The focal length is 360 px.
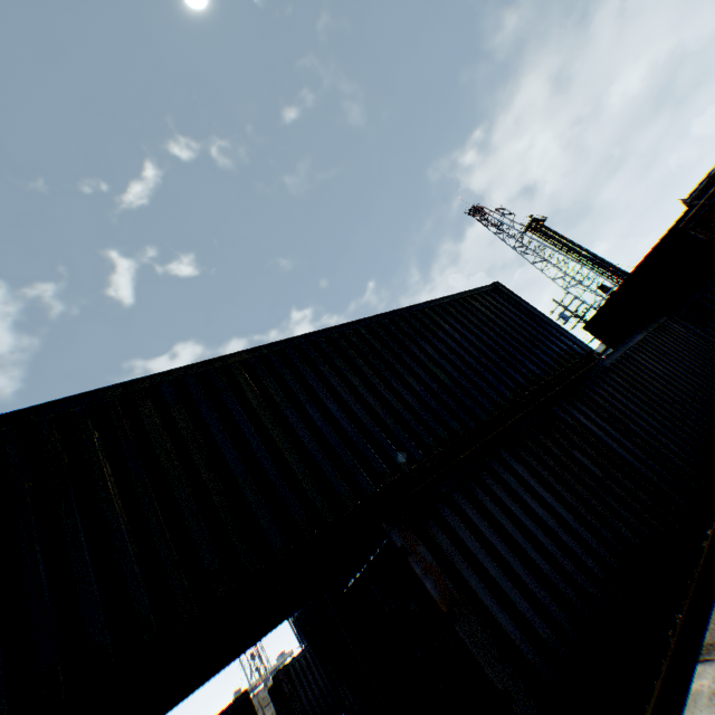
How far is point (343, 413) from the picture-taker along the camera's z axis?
195 inches

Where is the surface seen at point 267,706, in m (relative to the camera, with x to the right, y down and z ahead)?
(-9.23, 35.83, 36.69)

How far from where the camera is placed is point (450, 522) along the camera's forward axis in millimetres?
4266

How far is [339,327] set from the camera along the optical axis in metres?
6.27

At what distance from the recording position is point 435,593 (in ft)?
11.8

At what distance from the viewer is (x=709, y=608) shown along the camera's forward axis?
427 centimetres

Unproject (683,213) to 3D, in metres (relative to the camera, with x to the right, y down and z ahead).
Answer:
(15.76, -6.95, 17.30)

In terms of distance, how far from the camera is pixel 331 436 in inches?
183

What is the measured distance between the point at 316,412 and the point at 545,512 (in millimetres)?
3299

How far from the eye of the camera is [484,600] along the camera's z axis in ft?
12.3

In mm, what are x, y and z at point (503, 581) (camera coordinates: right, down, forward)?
(1601, 2460, 3926)

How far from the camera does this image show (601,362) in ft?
25.8

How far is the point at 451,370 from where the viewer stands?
626 cm

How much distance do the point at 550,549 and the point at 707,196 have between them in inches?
231
